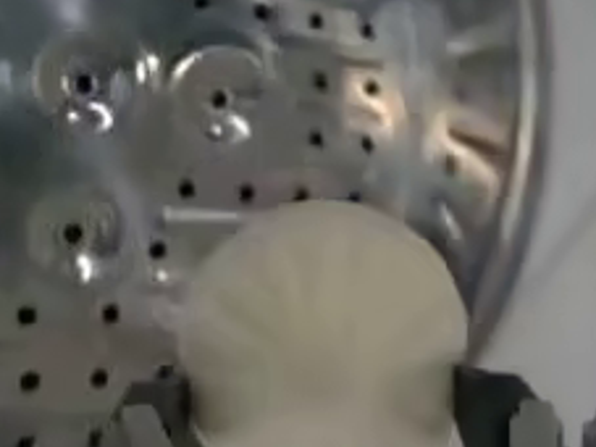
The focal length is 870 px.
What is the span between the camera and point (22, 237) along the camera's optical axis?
290 mm

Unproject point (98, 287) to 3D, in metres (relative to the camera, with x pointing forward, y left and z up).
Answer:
(0.305, 0.071, -0.023)

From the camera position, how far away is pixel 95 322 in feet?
1.00

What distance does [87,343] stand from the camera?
0.30 metres

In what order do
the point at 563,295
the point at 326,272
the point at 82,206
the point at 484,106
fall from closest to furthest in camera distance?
1. the point at 326,272
2. the point at 82,206
3. the point at 484,106
4. the point at 563,295

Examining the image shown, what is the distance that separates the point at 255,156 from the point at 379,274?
0.365 feet

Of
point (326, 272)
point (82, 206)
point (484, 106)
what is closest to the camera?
point (326, 272)

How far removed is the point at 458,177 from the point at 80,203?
0.15 metres

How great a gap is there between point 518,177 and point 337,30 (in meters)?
0.09

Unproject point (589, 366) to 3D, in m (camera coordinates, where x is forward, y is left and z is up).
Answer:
(0.524, -0.174, -0.085)

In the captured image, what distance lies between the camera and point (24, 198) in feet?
0.95

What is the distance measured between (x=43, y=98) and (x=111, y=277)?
0.07m

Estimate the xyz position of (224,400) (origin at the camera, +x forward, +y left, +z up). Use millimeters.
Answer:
(228, 19, -46)

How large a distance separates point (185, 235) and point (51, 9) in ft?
0.30

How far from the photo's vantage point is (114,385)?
12.26 inches

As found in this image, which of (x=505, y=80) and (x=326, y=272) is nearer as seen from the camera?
(x=326, y=272)

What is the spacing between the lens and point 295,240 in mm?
234

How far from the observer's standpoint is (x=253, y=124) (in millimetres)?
328

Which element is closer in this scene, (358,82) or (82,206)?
(82,206)

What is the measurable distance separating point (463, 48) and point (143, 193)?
13.6cm

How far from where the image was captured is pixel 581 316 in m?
0.56

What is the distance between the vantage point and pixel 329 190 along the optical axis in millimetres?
347
